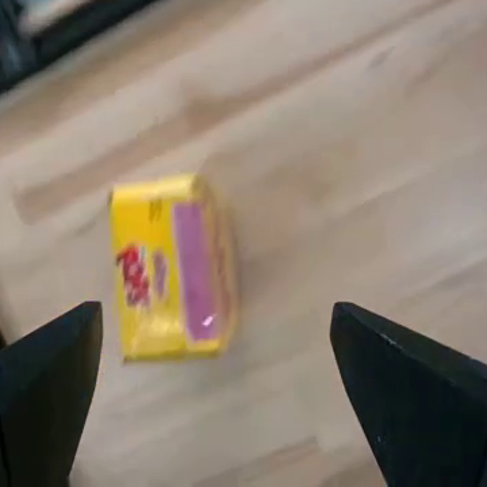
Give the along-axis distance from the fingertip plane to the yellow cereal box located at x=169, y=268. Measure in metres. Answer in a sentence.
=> The along-axis distance from the fingertips to the yellow cereal box located at x=169, y=268 works out to 0.06m.
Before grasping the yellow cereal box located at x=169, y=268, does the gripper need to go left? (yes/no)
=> Yes.
